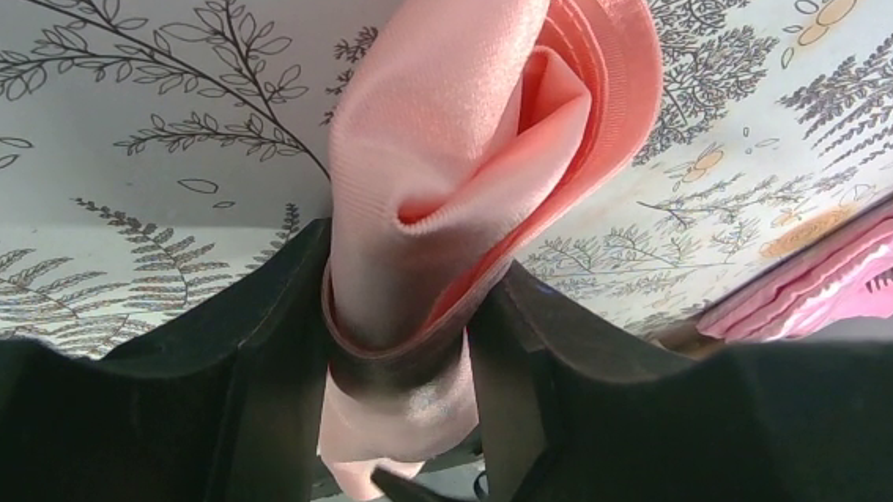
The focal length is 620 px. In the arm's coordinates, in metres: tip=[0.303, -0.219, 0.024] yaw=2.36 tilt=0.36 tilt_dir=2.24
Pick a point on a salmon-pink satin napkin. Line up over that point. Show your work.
Salmon-pink satin napkin: at (504, 93)
Spot straight below the gripper: (397, 236)
Offset right in the image ≈ 0.012 m
Offset up in the image ≈ 0.061 m
Image right, in the arm's axes = (cos(yaw), sin(yaw)) = (cos(2.36), sin(2.36)) = (-0.710, 0.704)
Image up, in the arm's axes = (-sin(yaw), cos(yaw)) = (-0.704, -0.710)
Move = offset right * image right + offset up * image up = 0.012 * (-0.710, 0.704) + 0.061 * (-0.704, -0.710) = (-0.051, -0.035) m
Target = tip + move = (0.303, -0.219) + (-0.051, -0.035) = (0.252, -0.254) m
Length of the move = sqrt((-0.051)^2 + (-0.035)^2) = 0.062 m
Lined up to begin with (within 0.02 m)? 0.062 >= 0.02, so no
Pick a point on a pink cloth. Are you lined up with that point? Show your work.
Pink cloth: at (813, 290)
Spot straight below the gripper: (397, 236)
Offset right in the image ≈ 0.225 m
Offset up in the image ≈ -0.167 m
Image right, in the arm's axes = (cos(yaw), sin(yaw)) = (cos(2.36), sin(2.36)) = (-0.710, 0.704)
Image up, in the arm's axes = (-sin(yaw), cos(yaw)) = (-0.704, -0.710)
Move = offset right * image right + offset up * image up = 0.225 * (-0.710, 0.704) + (-0.167) * (-0.704, -0.710) = (-0.042, 0.277) m
Target = tip + move = (0.303, -0.219) + (-0.042, 0.277) = (0.261, 0.058) m
Length of the move = sqrt((-0.042)^2 + 0.277^2) = 0.280 m
Lined up (within 0.02 m)? 0.280 >= 0.02, so no
